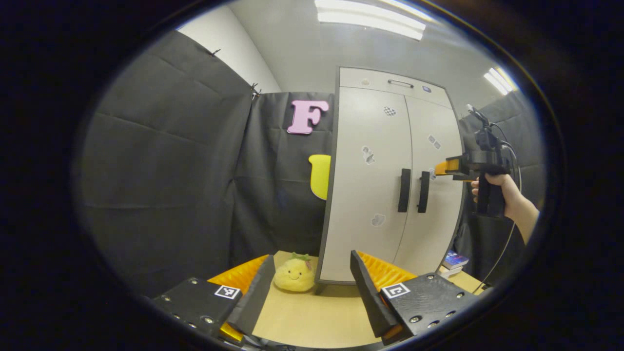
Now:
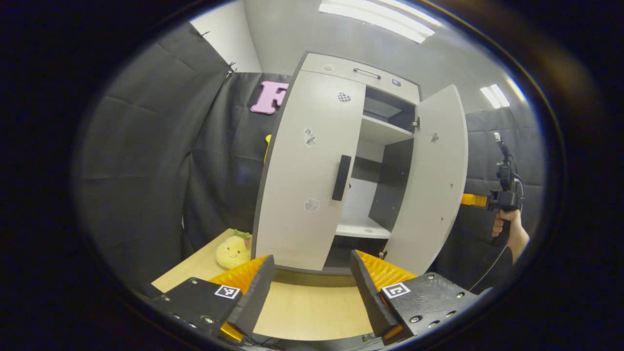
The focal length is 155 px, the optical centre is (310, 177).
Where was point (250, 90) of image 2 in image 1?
[282, 111]
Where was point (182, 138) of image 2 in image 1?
[221, 164]
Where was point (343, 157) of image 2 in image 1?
[403, 170]
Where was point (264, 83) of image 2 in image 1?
[294, 102]
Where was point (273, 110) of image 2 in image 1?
[310, 130]
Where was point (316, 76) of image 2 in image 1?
[357, 92]
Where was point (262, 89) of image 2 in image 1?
[294, 109]
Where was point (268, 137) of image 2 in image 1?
[311, 158]
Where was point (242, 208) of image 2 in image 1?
[293, 230]
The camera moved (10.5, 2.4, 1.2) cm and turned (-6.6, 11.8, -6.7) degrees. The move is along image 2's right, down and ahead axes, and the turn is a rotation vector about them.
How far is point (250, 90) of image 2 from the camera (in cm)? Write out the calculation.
In image 1: (282, 111)
Lens distortion: too large to triangulate
Depth ≈ 96.5 cm
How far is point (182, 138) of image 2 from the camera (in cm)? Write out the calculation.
In image 1: (221, 164)
Lens distortion: too large to triangulate
Depth ≈ 70.0 cm
